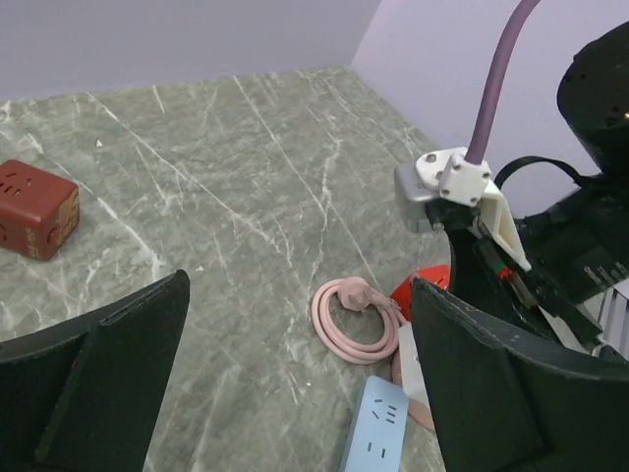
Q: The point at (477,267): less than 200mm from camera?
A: no
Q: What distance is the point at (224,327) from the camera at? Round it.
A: 36cm
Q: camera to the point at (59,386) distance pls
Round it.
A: 8cm
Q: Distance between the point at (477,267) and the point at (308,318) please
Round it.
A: 20cm
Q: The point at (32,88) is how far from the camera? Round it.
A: 44cm
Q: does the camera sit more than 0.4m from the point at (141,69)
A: yes
